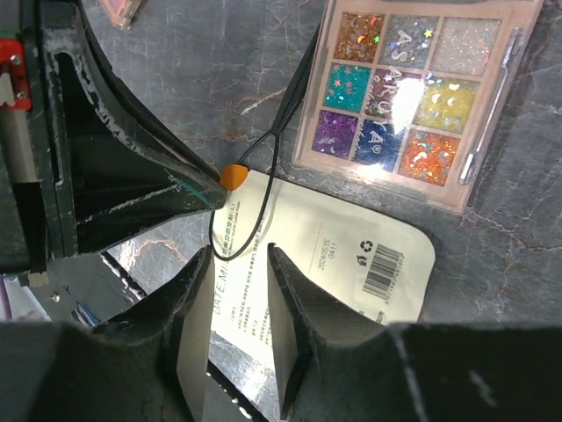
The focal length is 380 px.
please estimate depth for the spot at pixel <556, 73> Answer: 0.128 m.
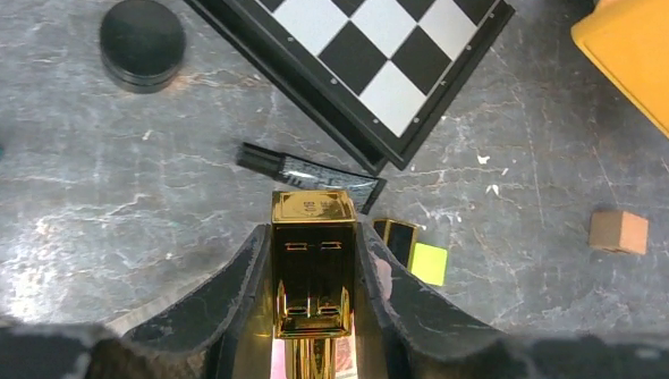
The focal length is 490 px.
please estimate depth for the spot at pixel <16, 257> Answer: 0.254 m.
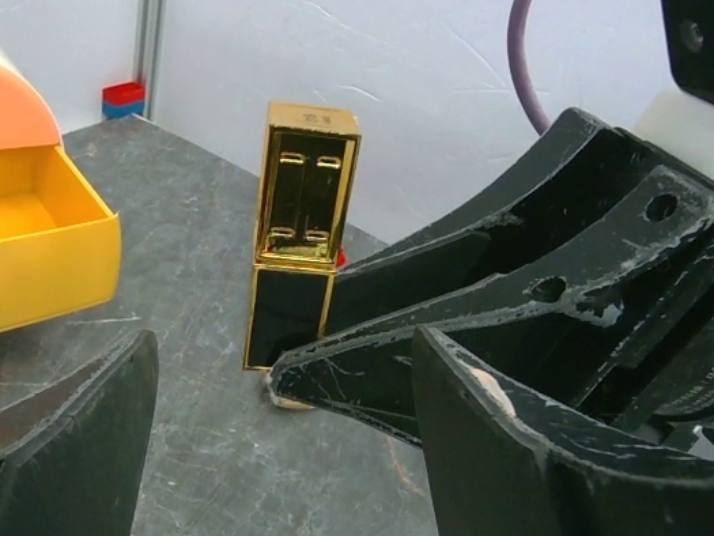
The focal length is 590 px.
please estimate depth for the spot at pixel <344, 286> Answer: 0.191 m.
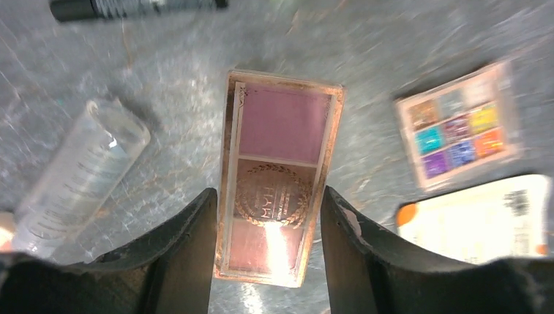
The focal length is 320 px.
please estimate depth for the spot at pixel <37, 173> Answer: 0.221 m.
